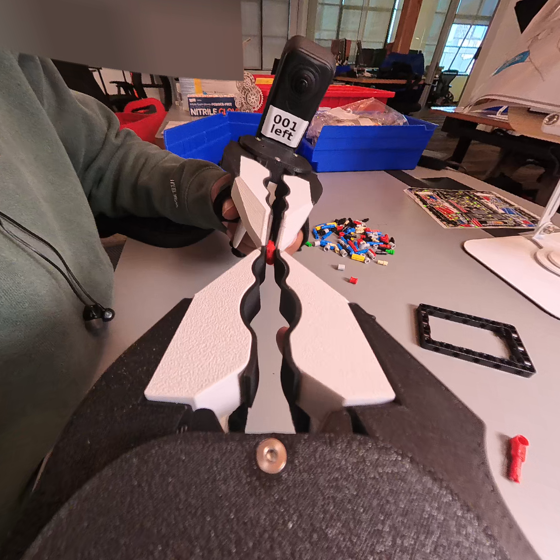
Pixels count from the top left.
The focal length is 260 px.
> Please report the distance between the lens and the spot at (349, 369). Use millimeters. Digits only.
72
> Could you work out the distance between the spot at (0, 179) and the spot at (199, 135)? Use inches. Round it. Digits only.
19
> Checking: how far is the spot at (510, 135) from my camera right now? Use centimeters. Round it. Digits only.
164
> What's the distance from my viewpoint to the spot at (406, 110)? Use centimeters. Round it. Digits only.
330
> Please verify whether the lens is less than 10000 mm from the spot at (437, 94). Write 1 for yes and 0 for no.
1
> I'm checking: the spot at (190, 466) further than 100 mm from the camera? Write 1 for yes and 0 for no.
0
